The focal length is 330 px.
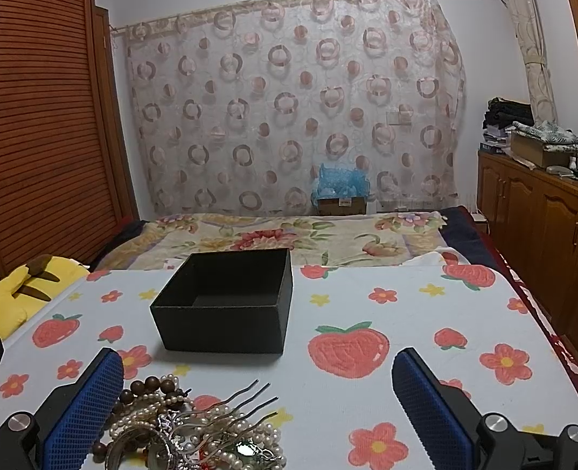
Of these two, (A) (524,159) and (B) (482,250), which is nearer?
(B) (482,250)

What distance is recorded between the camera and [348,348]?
0.307 meters

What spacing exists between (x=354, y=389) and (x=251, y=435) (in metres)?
0.099

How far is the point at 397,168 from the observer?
6.940 ft

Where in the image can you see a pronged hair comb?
(238, 403)

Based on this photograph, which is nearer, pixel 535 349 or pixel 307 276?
pixel 535 349

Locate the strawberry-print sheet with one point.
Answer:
(395, 414)

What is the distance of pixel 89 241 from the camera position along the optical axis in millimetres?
1171

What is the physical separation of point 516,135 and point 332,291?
1.721m

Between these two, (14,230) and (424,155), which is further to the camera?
(424,155)

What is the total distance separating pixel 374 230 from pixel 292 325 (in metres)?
1.058

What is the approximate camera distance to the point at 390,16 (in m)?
1.764

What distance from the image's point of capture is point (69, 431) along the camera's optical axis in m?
0.061

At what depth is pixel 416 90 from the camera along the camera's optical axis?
1.908 metres

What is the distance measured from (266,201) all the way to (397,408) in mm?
2140

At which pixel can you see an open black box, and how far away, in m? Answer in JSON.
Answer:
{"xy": [225, 309], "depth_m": 0.293}

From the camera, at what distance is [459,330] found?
308 mm

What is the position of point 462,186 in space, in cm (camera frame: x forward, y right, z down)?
(210.5, 122.9, -35.6)

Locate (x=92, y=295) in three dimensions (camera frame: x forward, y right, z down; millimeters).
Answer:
(455, -311, 92)

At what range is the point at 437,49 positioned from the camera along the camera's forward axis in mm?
1783
